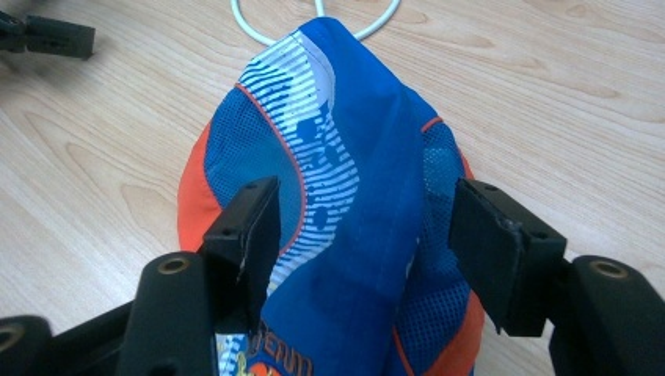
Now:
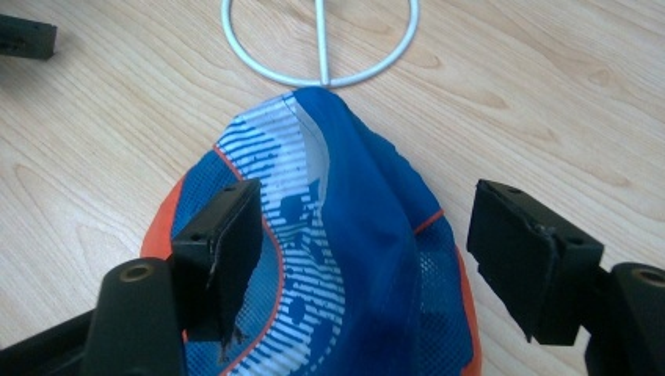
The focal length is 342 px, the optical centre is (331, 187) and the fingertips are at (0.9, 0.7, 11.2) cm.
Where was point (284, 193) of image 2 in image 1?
[299, 118]
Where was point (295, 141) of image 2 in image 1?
[304, 71]
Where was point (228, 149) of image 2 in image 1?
[248, 83]
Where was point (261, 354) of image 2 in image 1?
[291, 255]
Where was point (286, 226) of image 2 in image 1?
[303, 145]
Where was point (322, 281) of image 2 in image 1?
[340, 184]
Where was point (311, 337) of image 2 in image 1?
[335, 233]
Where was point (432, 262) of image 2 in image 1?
[436, 156]
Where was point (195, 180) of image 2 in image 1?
[222, 114]
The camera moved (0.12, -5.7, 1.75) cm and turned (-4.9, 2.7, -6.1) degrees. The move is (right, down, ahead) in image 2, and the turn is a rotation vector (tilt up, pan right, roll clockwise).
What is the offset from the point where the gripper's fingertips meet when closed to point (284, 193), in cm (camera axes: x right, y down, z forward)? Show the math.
In image 1: (299, 118)
Lens distortion: small
With the camera's turn undone = (299, 118) rotated by (4.9, -2.7, 6.1) degrees = (291, 83)
Disparity in y = 83 - 193 = -110 px
Pixels from centre = 83 - 187 = -104 px
Depth = (focal length · move down - pixels from centre · move ahead) / disparity = (342 · (-5.7) - (-104) · 1.75) / (-110) = (-1949.4 - (-182)) / (-110) = -1767.4 / (-110) = 16.1 cm
Right of the camera = (x - centre x) · depth / focal length = (284 - 331) · 16.1 / 342 = -2.2 cm
Down from the camera = (y - centre y) · depth / focal length = (193 - 187) · 16.1 / 342 = 0.3 cm
Offset = (right, down, depth) - fingertips = (-2.2, 0.3, 16.1) - (0.9, 0.7, 11.2) = (-3.1, -0.4, 4.9) cm
Is that point where the fingertips would close? no
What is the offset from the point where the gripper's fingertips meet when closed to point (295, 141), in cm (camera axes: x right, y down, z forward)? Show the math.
In image 1: (304, 71)
Lens distortion: small
With the camera's turn undone = (304, 71) rotated by (4.9, -2.7, 6.1) degrees = (301, 34)
Disparity in y = 34 - 141 = -107 px
Pixels from centre = 34 - 187 = -153 px
Depth = (focal length · move down - pixels from centre · move ahead) / disparity = (342 · (-5.7) - (-153) · 1.75) / (-107) = (-1949.4 - (-267.75)) / (-107) = -1681.65 / (-107) = 15.7 cm
Right of the camera = (x - centre x) · depth / focal length = (295 - 331) · 15.7 / 342 = -1.7 cm
Down from the camera = (y - centre y) · depth / focal length = (141 - 187) · 15.7 / 342 = -2.1 cm
Offset = (right, down, depth) - fingertips = (-1.7, -2.1, 15.7) - (0.9, 0.7, 11.2) = (-2.6, -2.8, 4.5) cm
Is that point where the fingertips would close? no
